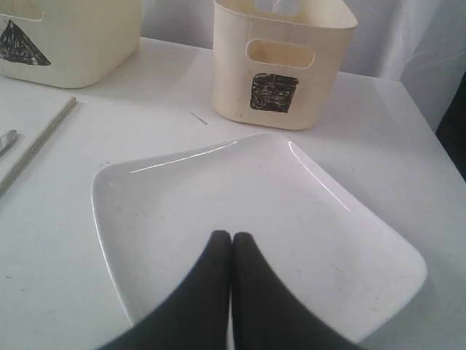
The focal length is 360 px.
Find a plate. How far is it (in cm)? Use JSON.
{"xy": [254, 189], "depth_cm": 38.1}
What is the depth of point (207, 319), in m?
0.068
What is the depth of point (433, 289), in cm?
30.7
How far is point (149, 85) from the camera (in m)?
0.546
